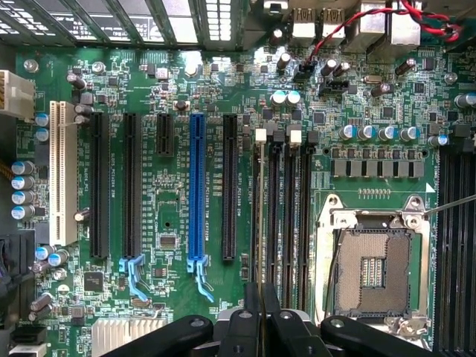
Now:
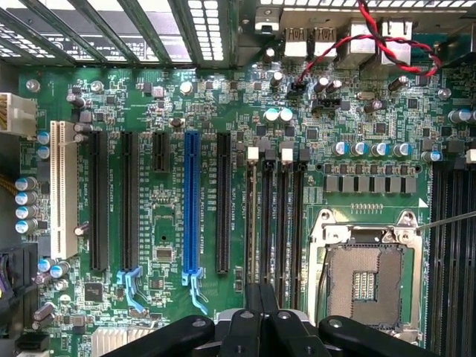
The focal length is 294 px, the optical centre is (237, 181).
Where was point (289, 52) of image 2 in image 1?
[297, 33]
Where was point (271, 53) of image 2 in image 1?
[279, 35]
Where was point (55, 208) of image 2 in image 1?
[54, 192]
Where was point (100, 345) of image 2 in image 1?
[101, 336]
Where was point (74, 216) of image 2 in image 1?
[74, 201]
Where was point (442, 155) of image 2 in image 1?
[449, 139]
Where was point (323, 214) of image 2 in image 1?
[330, 199]
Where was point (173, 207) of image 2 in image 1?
[177, 192]
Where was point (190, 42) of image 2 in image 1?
[199, 19]
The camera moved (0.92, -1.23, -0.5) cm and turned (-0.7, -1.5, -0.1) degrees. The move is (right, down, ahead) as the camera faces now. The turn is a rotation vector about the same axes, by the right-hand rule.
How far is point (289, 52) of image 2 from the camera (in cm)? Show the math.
In image 1: (297, 33)
Lens distortion: small
Corrected for the turn = (297, 33) rotated by (0.7, 1.5, 0.1) degrees = (306, 28)
Shift in y = 28 - 52 = -24 px
Pixels from centre = 28 - 181 = -153 px
Depth = (focal length * move down - pixels from centre * move ahead) / shift = (294 * (-1.23) - (-153) * (-0.5)) / (-24) = (-361.62 - 76.5) / (-24) = -438.12 / (-24) = 18.3 cm
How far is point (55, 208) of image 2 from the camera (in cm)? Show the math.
In image 1: (54, 192)
Lens distortion: small
Corrected for the turn = (54, 192) rotated by (0.7, 1.5, 0.1) degrees = (65, 188)
Shift in y = 188 - 208 = -20 px
Pixels from centre = 188 - 181 = 7 px
Depth = (focal length * move down - pixels from centre * move ahead) / shift = (294 * (-1.23) - 7 * (-0.5)) / (-20) = (-361.62 - (-3.5)) / (-20) = -358.12 / (-20) = 17.9 cm
